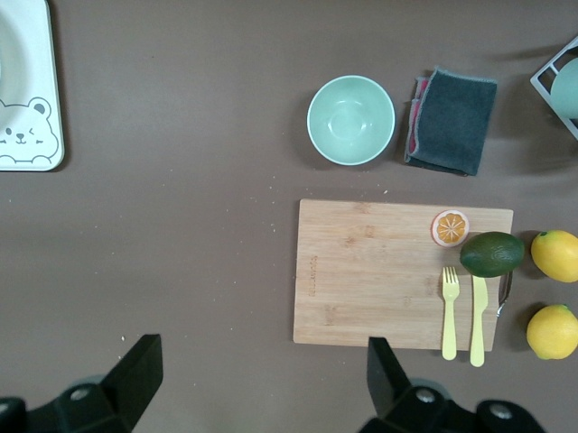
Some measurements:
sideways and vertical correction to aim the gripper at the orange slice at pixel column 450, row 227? 257mm to the right / 2mm up
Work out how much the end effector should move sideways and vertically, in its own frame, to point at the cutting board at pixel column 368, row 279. 136mm to the right / 82mm down
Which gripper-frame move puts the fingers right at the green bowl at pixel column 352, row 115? 104mm to the right / 168mm up / 365mm forward
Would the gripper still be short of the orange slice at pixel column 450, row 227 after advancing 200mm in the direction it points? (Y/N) Y
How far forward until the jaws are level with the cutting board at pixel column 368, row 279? 381mm
